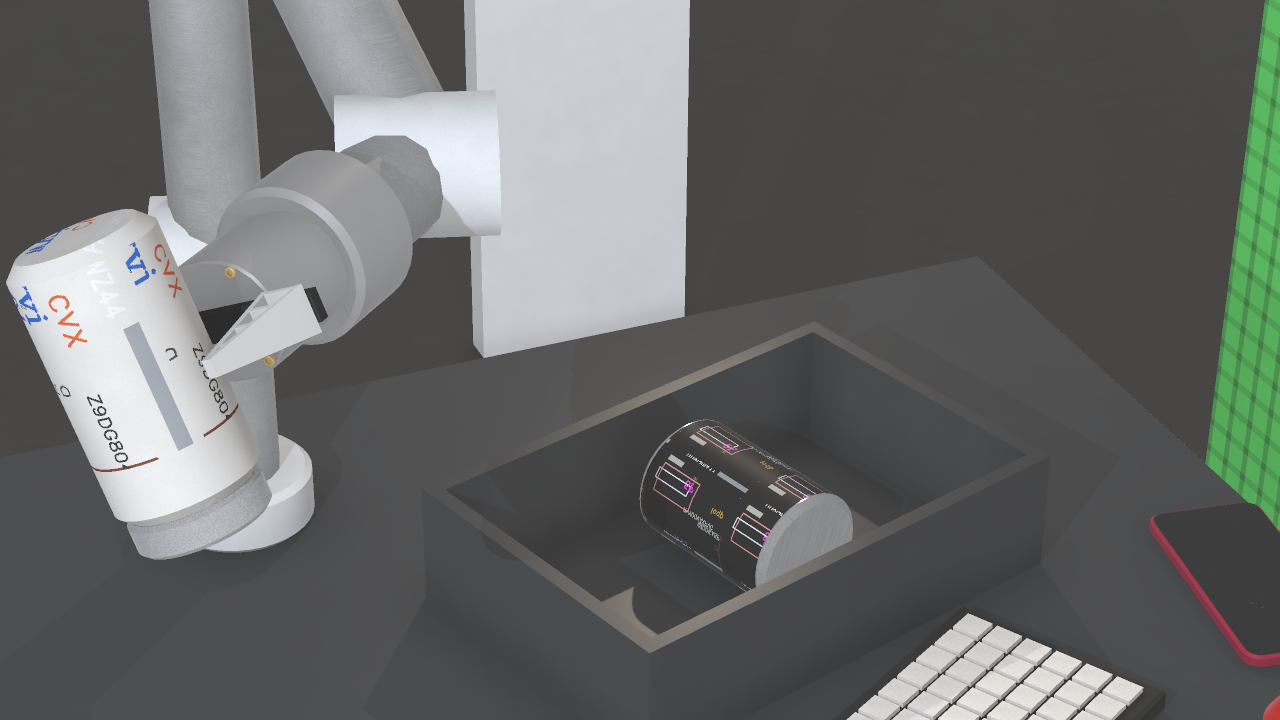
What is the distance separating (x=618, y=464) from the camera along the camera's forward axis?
1669mm

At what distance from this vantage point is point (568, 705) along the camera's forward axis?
153.4 cm

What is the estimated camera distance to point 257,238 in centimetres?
117.2

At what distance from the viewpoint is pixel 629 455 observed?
1.673 metres

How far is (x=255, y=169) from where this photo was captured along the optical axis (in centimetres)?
156.5

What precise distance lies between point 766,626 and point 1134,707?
20.3cm

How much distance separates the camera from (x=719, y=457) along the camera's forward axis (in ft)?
5.287

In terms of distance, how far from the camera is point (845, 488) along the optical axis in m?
1.718

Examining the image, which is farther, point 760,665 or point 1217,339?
point 1217,339

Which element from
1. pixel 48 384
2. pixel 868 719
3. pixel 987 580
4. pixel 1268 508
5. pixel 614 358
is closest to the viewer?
pixel 868 719

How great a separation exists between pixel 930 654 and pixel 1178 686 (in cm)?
13.9

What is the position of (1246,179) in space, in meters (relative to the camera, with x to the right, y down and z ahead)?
(0.661, -0.197, 3.069)

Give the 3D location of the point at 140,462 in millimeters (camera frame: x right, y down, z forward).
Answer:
(-195, 40, 1099)

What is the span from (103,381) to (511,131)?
7.843 ft

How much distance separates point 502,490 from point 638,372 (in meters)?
0.249

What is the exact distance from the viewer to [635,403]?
5.458 feet

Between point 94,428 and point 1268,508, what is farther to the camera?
point 1268,508
